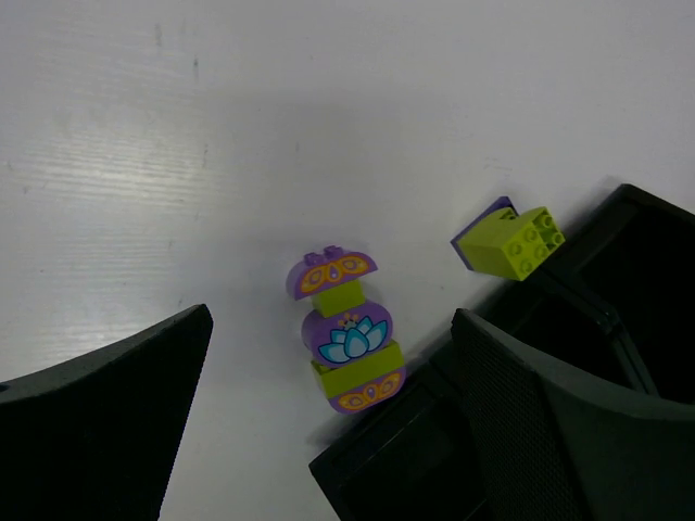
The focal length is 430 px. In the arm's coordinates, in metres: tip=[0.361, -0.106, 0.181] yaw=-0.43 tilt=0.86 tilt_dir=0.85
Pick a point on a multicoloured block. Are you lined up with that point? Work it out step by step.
Multicoloured block: at (355, 385)
Going straight down, the gripper lands at: (265, 272)
Gap right in the image ≈ 0.061 m
Gap up in the image ≈ -0.082 m
Image right, in the arm's axes = (cos(yaw), sin(yaw)) = (cos(-0.43), sin(-0.43)) = (0.909, -0.417)
Image up, in the arm's axes = (-sin(yaw), cos(yaw)) = (0.417, 0.909)
Move = gap right × image right + gap up × image up = 0.061 × (0.909, -0.417) + (-0.082) × (0.417, 0.909) = (0.021, -0.100) m
New position = tip + move = (0.361, -0.106) + (0.021, -0.100) = (0.382, -0.206) m
Length of the move = √(0.021² + (-0.100)²) = 0.102 m
Lined up (within 0.02 m)? 0.102 ≥ 0.02, so no
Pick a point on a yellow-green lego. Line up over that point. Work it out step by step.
Yellow-green lego: at (507, 244)
Going straight down, the gripper lands at: (265, 272)
Gap right in the image ≈ 0.158 m
Gap up in the image ≈ 0.022 m
Image right, in the arm's axes = (cos(yaw), sin(yaw)) = (cos(-0.43), sin(-0.43)) = (0.909, -0.417)
Image up, in the arm's axes = (-sin(yaw), cos(yaw)) = (0.417, 0.909)
Move = gap right × image right + gap up × image up = 0.158 × (0.909, -0.417) + 0.022 × (0.417, 0.909) = (0.153, -0.046) m
New position = tip + move = (0.361, -0.106) + (0.153, -0.046) = (0.514, -0.152) m
Length of the move = √(0.153² + (-0.046)²) = 0.160 m
Lined up already (within 0.02 m)? 0.160 ≥ 0.02, so no
